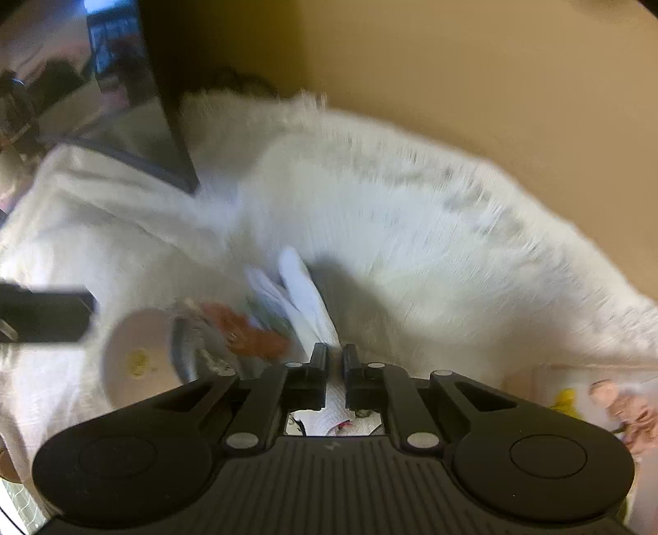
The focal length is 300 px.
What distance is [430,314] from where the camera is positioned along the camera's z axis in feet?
0.757

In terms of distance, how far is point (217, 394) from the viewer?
73 millimetres

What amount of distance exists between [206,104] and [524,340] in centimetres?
34.9

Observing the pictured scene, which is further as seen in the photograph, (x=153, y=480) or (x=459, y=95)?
(x=459, y=95)

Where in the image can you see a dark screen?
(165, 103)

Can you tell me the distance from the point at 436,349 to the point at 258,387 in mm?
185

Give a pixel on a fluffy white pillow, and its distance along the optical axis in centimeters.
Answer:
[432,247], 21.5 centimeters

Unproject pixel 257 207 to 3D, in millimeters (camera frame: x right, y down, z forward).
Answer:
(-64, -60, 247)

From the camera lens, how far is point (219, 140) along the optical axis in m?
0.242

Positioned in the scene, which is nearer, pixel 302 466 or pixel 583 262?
pixel 302 466

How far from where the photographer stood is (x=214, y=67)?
0.248m

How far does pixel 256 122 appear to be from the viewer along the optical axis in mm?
231

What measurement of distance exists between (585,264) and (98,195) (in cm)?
51.5

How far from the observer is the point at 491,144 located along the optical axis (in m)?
0.193

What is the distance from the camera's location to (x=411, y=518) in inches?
1.42

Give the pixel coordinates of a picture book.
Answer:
(596, 399)

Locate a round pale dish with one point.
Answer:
(140, 358)

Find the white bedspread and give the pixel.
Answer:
(62,255)

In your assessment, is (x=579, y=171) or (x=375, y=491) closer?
(x=375, y=491)

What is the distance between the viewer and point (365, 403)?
91mm

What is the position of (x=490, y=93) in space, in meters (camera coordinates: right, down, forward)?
(0.108, -0.128, 0.163)

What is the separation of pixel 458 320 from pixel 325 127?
0.182 metres
